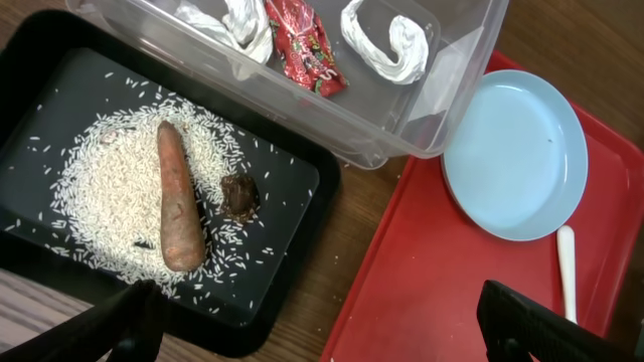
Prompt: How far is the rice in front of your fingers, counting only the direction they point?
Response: 18.1 cm

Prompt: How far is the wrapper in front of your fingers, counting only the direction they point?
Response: 25.8 cm

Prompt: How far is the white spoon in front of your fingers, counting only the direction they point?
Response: 21.2 cm

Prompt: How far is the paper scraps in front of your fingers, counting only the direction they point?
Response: 26.6 cm

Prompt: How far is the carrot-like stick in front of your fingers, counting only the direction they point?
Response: 15.2 cm

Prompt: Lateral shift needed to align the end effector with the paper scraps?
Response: right 8.3 cm

